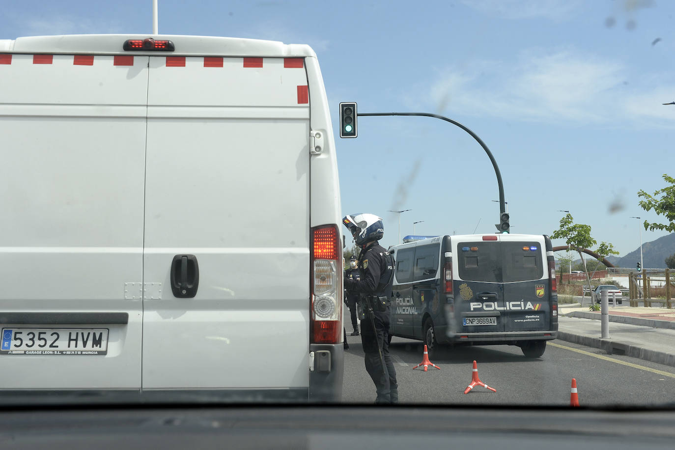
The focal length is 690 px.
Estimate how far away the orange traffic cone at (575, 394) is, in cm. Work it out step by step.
Edges: (572, 378), (575, 406)
True size: about 24.0 cm
Size in the image = sqrt((575 - 572)^2 + (406 - 378)^2) = 28 px
Depth = focal length * true size / size in the image = 690 * 24.0 / 28 = 591.4 cm
